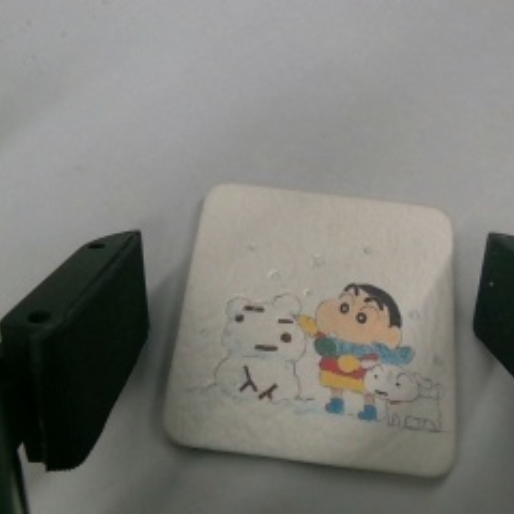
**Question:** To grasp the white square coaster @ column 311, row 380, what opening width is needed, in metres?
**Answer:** roughly 0.059m

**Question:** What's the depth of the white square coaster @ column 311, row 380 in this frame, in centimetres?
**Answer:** roughly 9.7cm

